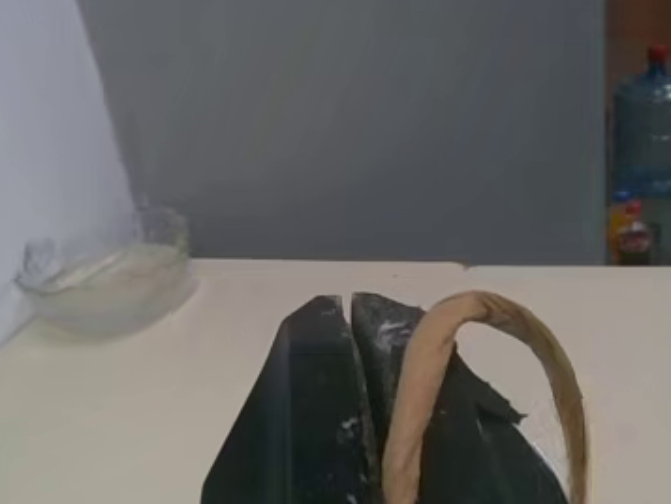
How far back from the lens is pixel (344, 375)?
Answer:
It's about 7.1cm away.
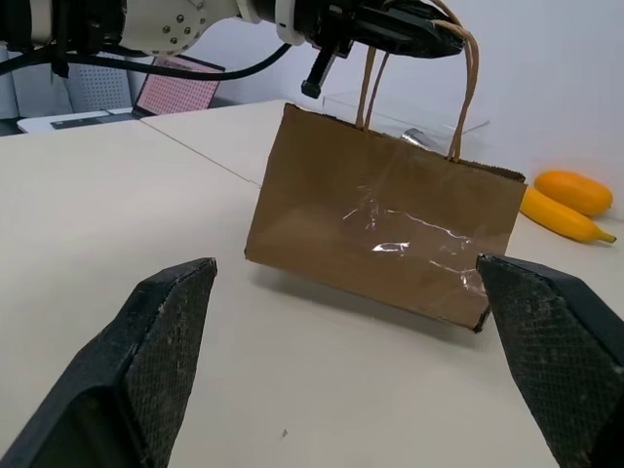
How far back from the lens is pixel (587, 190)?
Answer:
It's about 58.8cm away.
